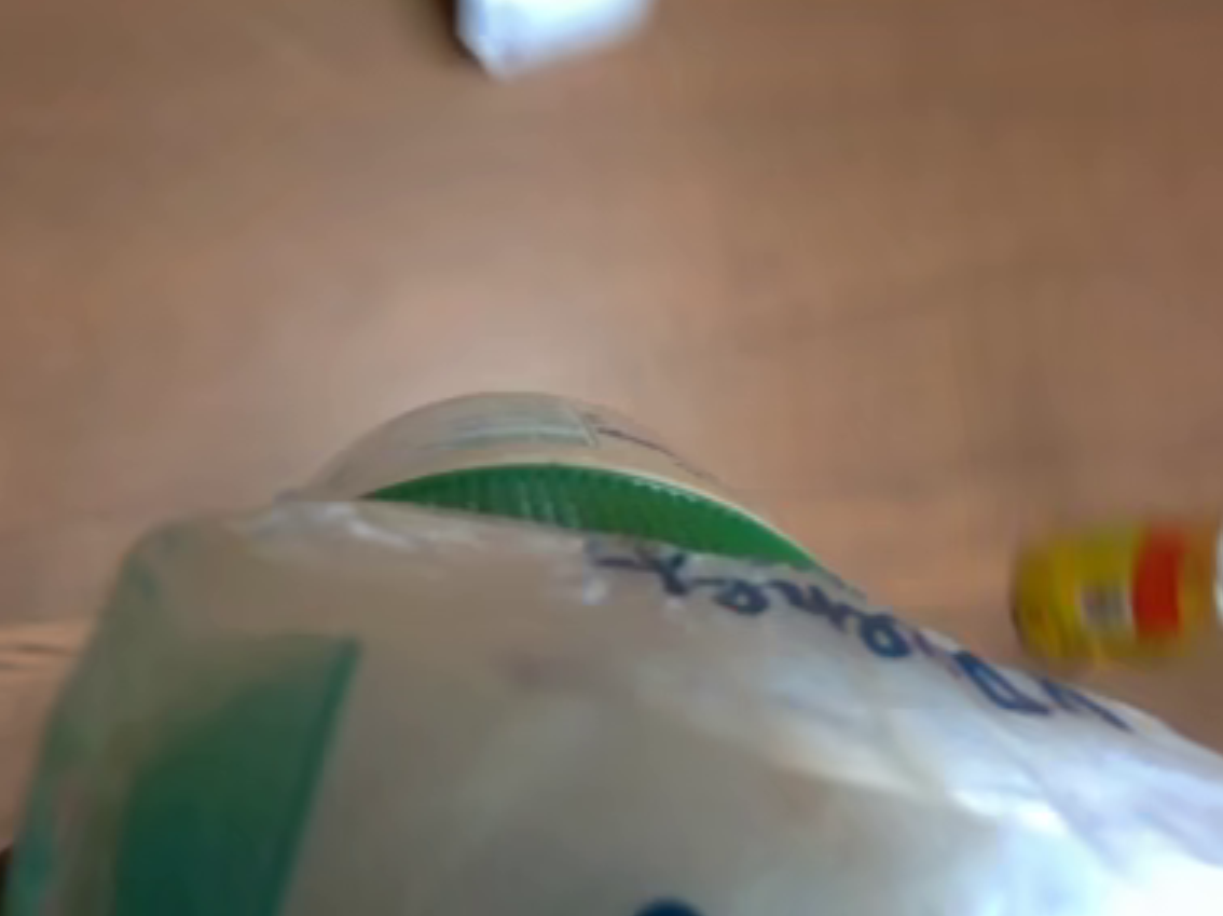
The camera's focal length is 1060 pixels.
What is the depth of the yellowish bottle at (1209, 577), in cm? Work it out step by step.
True span ~ 4.5 cm
Edge pixels: (1201, 520), (1217, 635)
Apparent span = sqrt((1217 - 1201)**2 + (635 - 520)**2) = 116 px
Distance from the camera = focal length * true span / apparent span = 1060 * 4.5 / 116 = 41.1 cm
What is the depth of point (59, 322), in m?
0.440
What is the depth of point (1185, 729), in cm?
51.5
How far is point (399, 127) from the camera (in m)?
0.484
